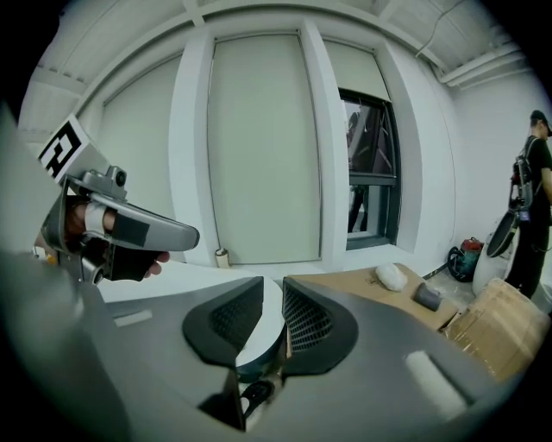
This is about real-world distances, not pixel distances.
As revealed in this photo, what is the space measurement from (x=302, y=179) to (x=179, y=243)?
0.865 meters

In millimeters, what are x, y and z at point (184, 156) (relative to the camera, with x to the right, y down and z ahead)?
(-592, -393, 694)

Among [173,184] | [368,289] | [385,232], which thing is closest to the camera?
[368,289]

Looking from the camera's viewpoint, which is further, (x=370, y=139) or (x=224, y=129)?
(x=370, y=139)

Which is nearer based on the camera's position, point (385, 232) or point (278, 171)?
point (278, 171)

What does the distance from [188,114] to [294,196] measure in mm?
930

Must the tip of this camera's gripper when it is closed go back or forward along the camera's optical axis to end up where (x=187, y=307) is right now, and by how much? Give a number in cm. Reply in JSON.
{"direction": "back", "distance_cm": 5.4}

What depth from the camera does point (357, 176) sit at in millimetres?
988

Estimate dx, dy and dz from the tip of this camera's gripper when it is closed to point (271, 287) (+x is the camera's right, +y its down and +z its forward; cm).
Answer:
(-2.0, 34.1, 58.1)

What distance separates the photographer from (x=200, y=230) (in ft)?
2.619

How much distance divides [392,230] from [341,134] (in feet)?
3.702

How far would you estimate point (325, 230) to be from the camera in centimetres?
87.5

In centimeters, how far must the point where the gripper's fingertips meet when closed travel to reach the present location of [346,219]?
76.8

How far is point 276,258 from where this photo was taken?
990 millimetres

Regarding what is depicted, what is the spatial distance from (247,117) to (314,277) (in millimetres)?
1124

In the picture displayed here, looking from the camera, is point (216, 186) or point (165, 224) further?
point (216, 186)

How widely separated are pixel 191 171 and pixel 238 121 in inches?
19.07

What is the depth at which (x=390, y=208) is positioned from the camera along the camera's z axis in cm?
109.2

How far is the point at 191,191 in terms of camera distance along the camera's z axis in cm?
74.3

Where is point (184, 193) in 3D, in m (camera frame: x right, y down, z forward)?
(-0.603, -0.156, 0.745)

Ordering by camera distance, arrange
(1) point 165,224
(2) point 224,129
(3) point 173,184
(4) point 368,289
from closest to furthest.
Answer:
(1) point 165,224
(4) point 368,289
(3) point 173,184
(2) point 224,129

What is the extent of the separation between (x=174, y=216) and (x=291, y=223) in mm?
946

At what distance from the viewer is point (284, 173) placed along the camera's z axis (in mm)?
867

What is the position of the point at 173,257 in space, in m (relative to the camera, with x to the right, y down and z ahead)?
(-0.882, 0.347, 0.930)

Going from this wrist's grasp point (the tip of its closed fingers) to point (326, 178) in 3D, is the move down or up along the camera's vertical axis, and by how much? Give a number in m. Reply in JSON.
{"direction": "up", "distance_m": 0.306}

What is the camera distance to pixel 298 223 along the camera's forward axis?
93.4 cm

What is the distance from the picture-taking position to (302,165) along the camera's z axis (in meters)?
0.855
